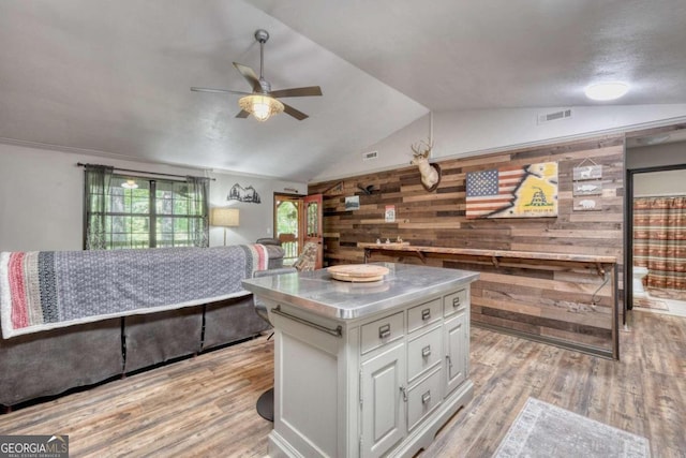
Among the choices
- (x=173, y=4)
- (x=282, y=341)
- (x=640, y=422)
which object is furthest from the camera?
(x=173, y=4)

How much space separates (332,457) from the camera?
1.37 meters

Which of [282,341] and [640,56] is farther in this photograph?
[640,56]

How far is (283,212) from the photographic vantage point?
293 inches

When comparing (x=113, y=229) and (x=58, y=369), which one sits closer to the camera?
(x=58, y=369)

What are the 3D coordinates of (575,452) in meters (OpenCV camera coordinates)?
(1.32, 1.27, 1.68)

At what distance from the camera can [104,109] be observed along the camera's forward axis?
3.85m

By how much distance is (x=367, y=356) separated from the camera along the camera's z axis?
137 centimetres

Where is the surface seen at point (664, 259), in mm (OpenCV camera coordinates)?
(6001, 561, 5520)

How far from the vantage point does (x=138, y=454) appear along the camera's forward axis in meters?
1.66

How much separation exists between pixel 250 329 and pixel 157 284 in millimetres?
1126

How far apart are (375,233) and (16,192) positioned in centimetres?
548

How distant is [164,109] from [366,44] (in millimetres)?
2904

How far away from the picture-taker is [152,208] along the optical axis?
5.39 meters

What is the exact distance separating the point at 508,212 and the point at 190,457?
3899 mm

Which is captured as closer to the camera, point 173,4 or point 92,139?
point 173,4

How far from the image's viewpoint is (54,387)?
2.13 m

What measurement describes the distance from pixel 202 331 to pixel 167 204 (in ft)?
11.8

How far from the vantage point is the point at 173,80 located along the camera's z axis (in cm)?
352

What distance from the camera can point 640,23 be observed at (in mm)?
1659

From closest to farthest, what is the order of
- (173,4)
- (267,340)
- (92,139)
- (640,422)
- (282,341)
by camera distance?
(282,341)
(640,422)
(173,4)
(267,340)
(92,139)

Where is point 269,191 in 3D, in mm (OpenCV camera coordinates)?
(-1739, -888, 6992)

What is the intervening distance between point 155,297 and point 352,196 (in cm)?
421
